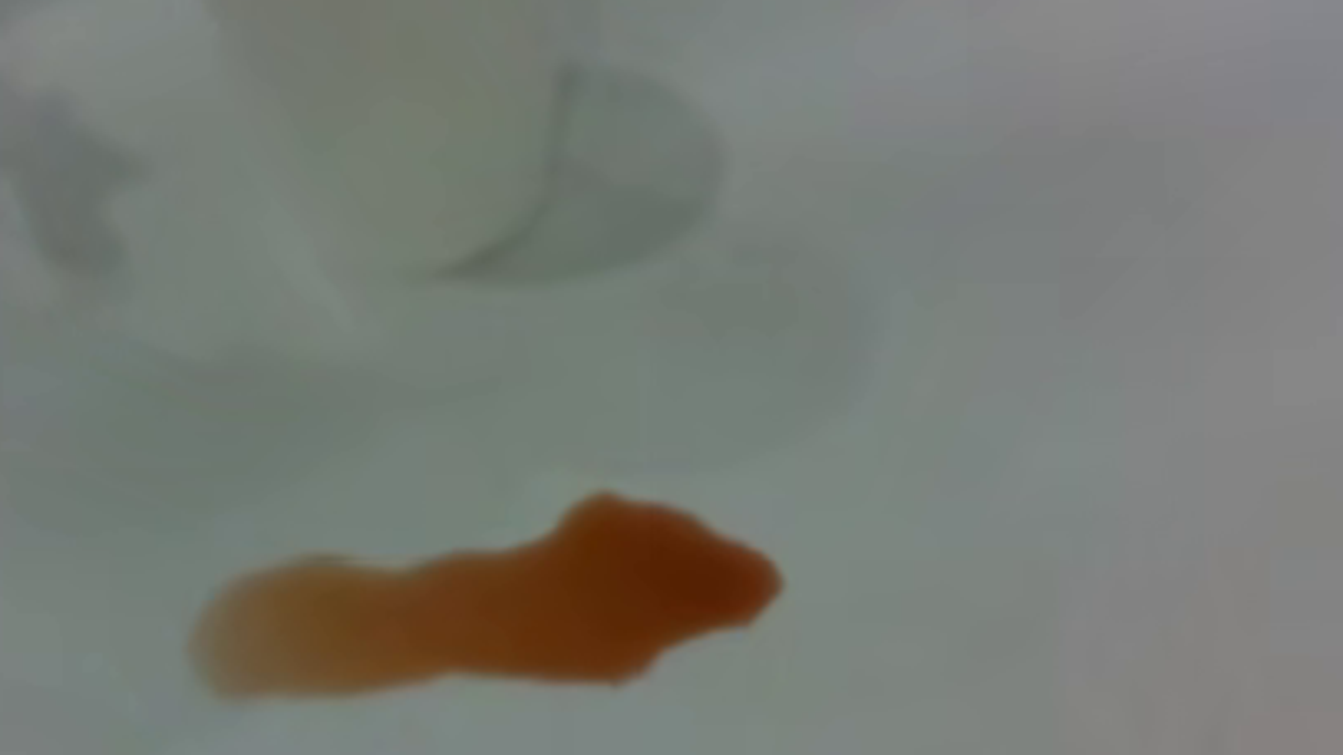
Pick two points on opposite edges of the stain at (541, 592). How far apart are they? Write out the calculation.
Physical size ≈ 9.2 cm
Edges: (214, 605), (781, 583)
Apparent size = √((781 - 214)² + (605 - 583)²) = 567 px
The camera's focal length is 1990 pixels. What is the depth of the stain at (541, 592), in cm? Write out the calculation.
Distance = focal length · physical size / apparent size = 1990 · 9.2 / 567 = 32.3 cm
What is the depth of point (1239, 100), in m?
0.402
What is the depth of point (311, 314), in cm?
37.6
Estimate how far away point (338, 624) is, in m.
0.321
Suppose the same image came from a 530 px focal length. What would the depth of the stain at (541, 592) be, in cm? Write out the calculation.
Distance = focal length · physical size / apparent size = 530 · 9.2 / 567 = 8.6 cm
